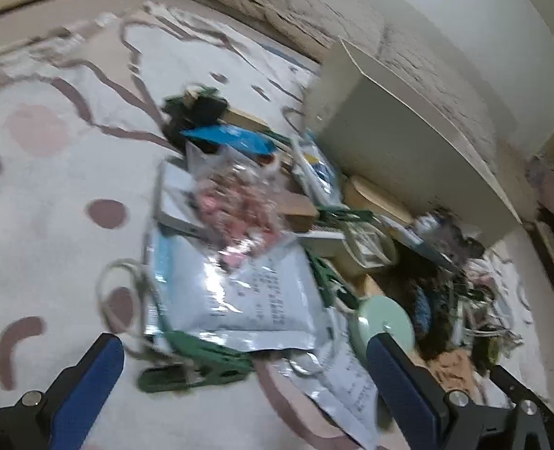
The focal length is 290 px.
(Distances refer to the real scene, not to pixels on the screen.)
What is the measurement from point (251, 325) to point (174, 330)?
36 mm

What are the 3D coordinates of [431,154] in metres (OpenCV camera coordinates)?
(0.158, -0.073, 0.261)

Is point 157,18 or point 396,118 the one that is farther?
point 157,18

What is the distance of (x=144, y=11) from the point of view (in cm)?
32.2

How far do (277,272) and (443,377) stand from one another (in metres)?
0.162

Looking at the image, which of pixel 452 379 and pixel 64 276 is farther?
pixel 452 379

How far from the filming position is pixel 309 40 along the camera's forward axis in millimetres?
731

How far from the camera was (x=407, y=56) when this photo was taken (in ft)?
2.689

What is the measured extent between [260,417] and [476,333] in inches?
9.87

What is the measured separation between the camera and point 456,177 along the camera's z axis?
27.3cm

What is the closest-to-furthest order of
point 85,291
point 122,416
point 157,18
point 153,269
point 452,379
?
point 122,416
point 85,291
point 153,269
point 452,379
point 157,18

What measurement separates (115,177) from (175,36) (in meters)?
0.316

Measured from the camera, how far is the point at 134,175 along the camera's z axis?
0.163 metres

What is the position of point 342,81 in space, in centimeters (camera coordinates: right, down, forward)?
(6.9, -14.7, 26.8)

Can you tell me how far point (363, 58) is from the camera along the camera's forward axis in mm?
419

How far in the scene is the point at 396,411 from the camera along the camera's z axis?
0.077 m

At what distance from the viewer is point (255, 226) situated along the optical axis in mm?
155

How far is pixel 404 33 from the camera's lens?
866mm

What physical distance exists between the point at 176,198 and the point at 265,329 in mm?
82

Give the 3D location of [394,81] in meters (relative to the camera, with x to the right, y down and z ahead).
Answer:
(0.210, -0.254, 0.439)

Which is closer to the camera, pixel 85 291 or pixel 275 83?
pixel 85 291

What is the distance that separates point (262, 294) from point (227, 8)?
0.860 m

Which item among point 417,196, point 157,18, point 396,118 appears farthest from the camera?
point 157,18
